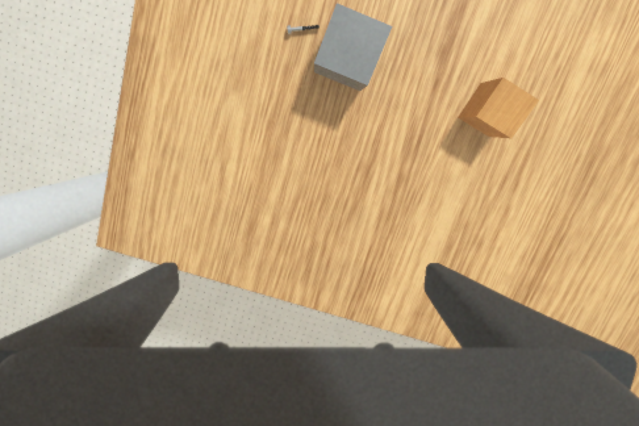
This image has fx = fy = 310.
Query: Which is nearer the fingertip pads, the bolt at (300, 28) or the block at (351, 47)? Reply in plain English.
Result: Given the bolt at (300, 28) and the block at (351, 47), the closer one to the gripper is the block.
Query: How far does the hand have to reach forward to get level with the spot at pixel (238, 209)? Reply in plain English.
Result: In the pointing direction, the distance still to close between the jaws and the spot at pixel (238, 209) is 19.1 centimeters.
Query: How far do I shift left or right to line up with the block at (498, 108)? Reply in plain English.
Result: Relative to the jaws, the side-to-side position of the block at (498, 108) is 15.9 centimeters to the right.
Query: Given the gripper's current pointing direction, how far ahead of the fingertips is the block at (498, 108)? Reply in plain English.
Result: For the fingertips to be even with the block at (498, 108), the arm must advance 14.8 centimeters.
